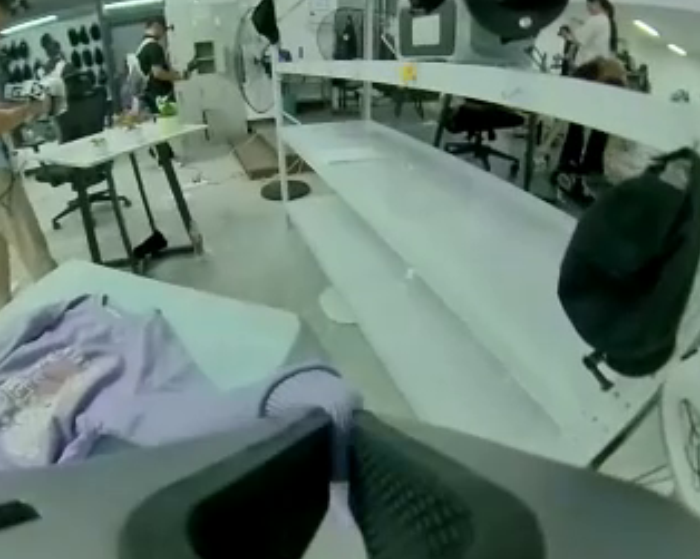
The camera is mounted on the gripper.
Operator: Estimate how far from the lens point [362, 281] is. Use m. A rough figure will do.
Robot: 1.4 metres
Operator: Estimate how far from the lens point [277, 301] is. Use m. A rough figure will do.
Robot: 1.6 metres
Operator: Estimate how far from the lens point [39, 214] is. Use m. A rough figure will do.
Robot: 2.3 metres
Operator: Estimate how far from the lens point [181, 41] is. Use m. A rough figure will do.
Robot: 3.3 metres
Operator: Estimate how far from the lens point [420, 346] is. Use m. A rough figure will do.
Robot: 1.1 metres
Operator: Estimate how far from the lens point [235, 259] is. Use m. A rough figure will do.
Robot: 1.9 metres
